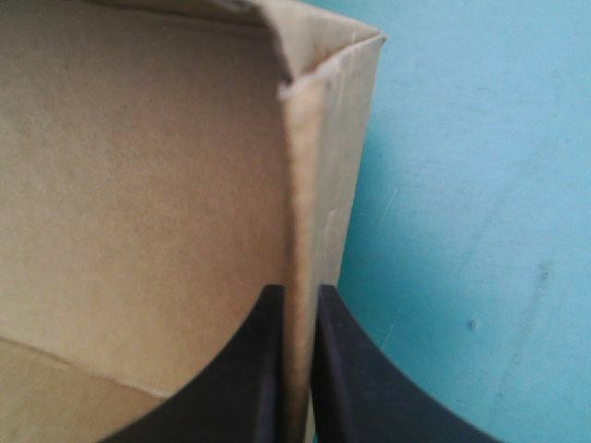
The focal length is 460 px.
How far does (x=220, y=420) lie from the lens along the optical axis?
0.063m

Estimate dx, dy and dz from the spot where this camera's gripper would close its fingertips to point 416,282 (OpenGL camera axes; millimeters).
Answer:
(53, -5, -84)

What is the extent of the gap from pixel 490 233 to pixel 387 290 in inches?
2.03

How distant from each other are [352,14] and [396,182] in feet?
0.272

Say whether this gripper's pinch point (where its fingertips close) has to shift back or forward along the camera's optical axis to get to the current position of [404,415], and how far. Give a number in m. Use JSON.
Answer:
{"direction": "back", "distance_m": 0.056}

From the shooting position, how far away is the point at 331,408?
3.04 inches

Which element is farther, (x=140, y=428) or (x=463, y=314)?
(x=463, y=314)

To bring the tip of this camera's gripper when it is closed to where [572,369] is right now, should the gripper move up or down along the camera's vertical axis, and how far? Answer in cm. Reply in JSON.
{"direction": "down", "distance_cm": 3.9}

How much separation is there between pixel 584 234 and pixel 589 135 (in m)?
0.043

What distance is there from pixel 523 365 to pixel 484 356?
0.016 m

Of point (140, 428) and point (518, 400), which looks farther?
point (518, 400)

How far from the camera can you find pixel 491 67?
20.5 cm

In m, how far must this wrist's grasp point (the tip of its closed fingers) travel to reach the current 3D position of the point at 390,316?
0.097

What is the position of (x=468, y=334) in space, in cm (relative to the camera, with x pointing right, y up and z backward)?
(7.6, -5.9, -20.0)

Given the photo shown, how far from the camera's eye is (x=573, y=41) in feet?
0.655

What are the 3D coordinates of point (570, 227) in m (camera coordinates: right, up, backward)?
(0.117, -0.012, -0.195)

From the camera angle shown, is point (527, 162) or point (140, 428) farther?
point (527, 162)

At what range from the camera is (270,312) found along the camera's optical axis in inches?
3.99

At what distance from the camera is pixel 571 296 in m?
0.194

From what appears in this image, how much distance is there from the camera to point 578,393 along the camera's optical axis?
0.190 meters

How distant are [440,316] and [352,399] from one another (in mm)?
145

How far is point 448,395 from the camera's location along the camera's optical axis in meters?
0.200

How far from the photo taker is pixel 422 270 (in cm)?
20.6

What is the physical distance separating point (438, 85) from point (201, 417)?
0.185 m

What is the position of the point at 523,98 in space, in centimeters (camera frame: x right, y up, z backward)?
(10.0, 4.5, -20.2)
